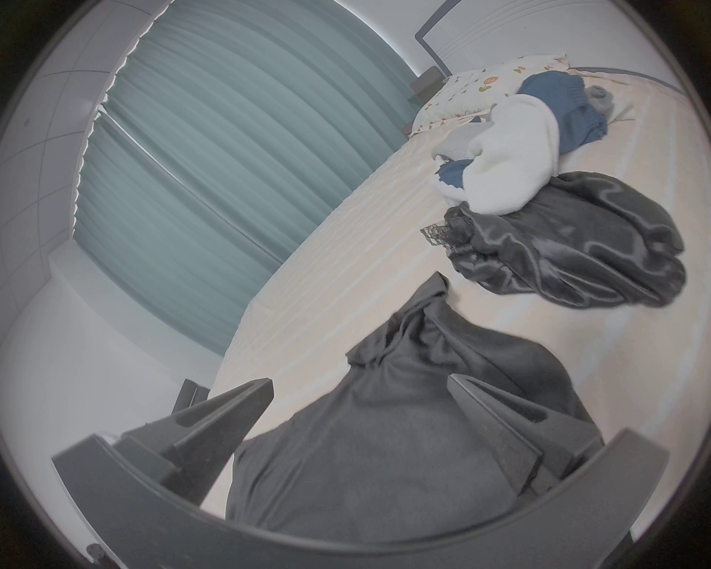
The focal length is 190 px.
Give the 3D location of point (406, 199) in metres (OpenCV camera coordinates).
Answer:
(0.122, -0.201, 0.426)

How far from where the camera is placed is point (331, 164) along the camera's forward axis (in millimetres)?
1165

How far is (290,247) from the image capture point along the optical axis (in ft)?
4.790

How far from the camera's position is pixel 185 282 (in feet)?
4.838

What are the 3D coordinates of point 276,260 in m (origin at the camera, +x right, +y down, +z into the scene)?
(-0.640, -0.191, 1.493)

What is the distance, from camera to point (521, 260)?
12.8cm

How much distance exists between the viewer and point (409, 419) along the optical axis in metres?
0.145

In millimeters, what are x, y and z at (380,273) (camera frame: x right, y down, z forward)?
(44, -18, 324)

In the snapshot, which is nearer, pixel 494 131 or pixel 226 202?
pixel 494 131

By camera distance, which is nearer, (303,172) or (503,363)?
(503,363)

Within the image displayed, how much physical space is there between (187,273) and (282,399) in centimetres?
185.3

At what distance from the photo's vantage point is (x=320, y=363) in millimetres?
294

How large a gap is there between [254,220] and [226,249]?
1.194ft

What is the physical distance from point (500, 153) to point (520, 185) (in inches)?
1.49

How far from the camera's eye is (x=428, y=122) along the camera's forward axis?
2.163 feet

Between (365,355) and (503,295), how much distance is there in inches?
6.15

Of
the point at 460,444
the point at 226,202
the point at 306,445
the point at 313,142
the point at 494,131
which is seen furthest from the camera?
the point at 226,202

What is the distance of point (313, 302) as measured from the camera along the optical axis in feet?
1.507

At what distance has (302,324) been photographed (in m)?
0.429

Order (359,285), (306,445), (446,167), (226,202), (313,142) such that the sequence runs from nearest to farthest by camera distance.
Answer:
(306,445) < (446,167) < (359,285) < (313,142) < (226,202)

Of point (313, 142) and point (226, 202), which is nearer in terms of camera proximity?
point (313, 142)

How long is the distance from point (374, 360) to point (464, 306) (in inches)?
4.40

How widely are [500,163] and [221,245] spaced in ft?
5.717
